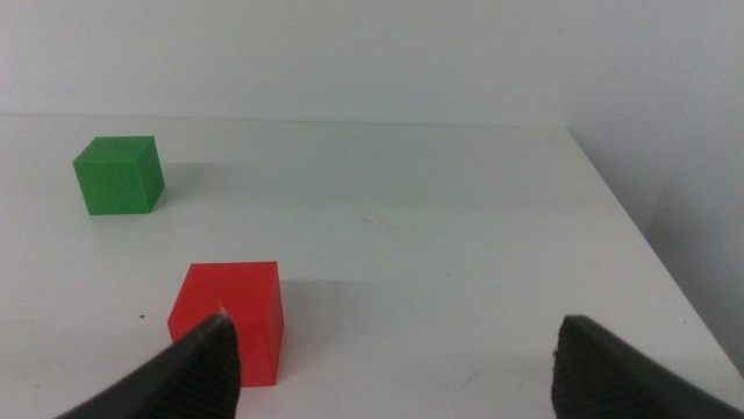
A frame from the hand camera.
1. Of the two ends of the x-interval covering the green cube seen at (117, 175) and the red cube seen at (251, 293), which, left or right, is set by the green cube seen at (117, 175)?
Left.
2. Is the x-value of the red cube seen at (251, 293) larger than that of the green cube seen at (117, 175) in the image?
Yes.
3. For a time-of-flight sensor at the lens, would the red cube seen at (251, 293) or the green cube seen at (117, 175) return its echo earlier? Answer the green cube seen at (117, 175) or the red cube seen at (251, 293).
The red cube.
